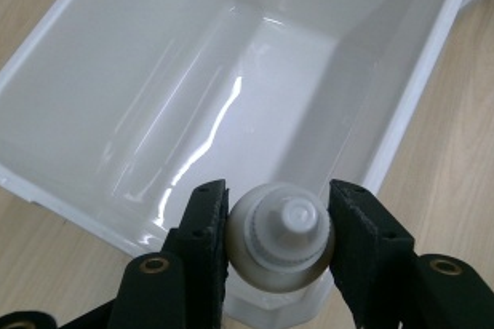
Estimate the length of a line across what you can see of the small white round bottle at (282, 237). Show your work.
True size: about 2.6 cm
Opposite edges: (227, 237), (330, 237)
Apparent size = 330 - 227 = 103 px
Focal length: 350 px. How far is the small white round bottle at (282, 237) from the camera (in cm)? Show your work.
Distance = focal length * true size / apparent size = 350 * 2.6 / 103 = 8.8 cm
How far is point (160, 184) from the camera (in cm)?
28.1
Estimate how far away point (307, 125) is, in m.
0.288
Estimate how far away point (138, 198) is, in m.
0.278
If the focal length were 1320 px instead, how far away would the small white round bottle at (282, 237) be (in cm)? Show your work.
Distance = focal length * true size / apparent size = 1320 * 2.6 / 103 = 33.3 cm
